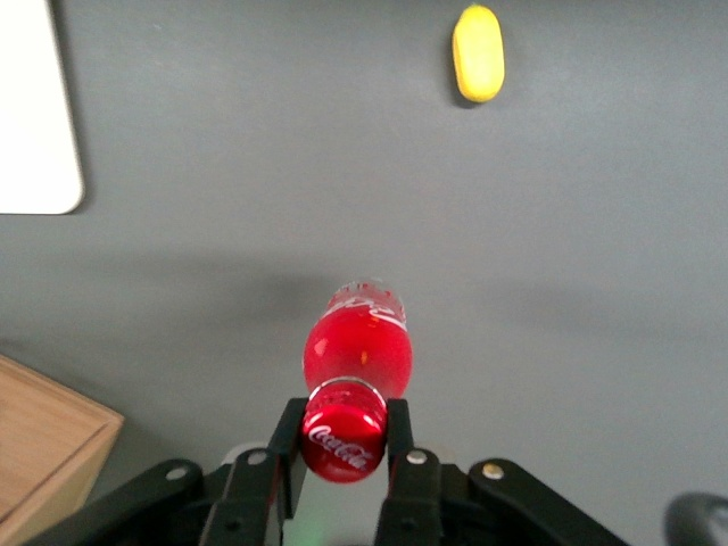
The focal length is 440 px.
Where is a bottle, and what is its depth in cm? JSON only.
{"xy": [357, 352], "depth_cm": 16.5}
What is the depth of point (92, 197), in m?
0.50
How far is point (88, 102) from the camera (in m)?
0.47
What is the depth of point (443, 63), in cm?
45.4
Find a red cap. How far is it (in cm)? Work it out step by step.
Pixel: (345, 418)
Endpoints: (340, 482), (346, 377)
Span in pixels = √((346 - 340)² + (482 - 377)²) = 105 px
Real span ≈ 2.9 cm
Distance = focal length · real span / span in pixels = 440 · 2.9 / 105 = 12.2 cm
